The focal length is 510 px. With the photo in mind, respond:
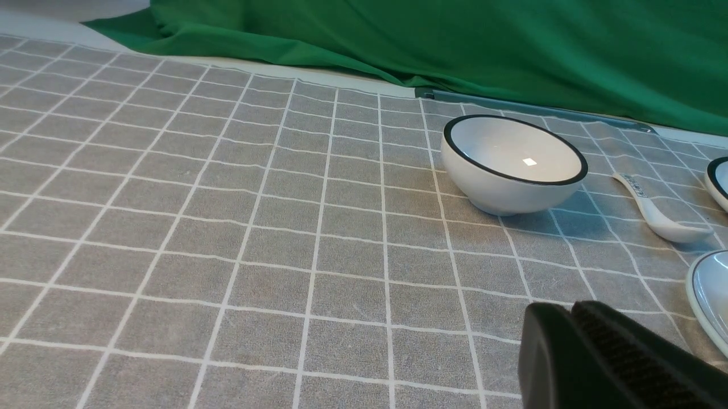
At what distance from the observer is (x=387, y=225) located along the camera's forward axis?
1.257 ft

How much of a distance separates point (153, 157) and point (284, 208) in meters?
0.117

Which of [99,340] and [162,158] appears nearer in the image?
[99,340]

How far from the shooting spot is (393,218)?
39.3 cm

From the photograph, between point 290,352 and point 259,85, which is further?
point 259,85

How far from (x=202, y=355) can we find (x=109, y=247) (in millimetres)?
104

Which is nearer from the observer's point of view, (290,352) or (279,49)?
(290,352)

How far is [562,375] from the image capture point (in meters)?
0.089

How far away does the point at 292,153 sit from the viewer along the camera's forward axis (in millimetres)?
445

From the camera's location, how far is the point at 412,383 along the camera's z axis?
273mm

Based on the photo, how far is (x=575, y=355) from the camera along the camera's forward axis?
0.094 meters

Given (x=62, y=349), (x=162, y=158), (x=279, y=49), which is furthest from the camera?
(x=279, y=49)

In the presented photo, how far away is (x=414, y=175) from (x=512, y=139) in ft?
0.299

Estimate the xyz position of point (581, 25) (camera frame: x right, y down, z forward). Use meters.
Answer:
(0.251, -0.216, 0.600)

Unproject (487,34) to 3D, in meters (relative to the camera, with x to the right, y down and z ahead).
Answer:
(0.143, -0.207, 0.605)

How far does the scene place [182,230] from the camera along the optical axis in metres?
0.342

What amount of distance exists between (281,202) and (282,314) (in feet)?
0.368

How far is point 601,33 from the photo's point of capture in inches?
23.81

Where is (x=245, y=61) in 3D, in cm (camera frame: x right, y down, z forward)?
(-13.8, -17.4, 59.7)

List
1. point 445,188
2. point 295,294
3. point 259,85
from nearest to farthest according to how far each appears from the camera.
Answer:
point 295,294 < point 445,188 < point 259,85

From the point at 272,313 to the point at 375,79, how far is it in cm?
39.5

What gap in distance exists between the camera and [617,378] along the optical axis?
88 millimetres

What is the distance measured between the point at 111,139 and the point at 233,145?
0.311 feet
